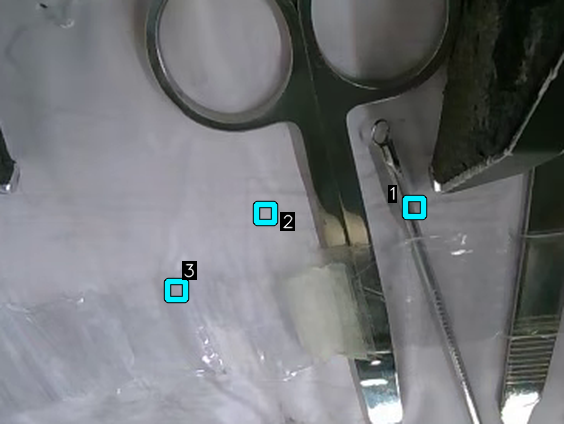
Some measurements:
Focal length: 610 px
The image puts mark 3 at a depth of 12.0 centimeters.
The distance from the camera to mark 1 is 10.9 centimeters.
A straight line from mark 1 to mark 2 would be 2.7 centimeters long.
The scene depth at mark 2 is 11.1 centimeters.
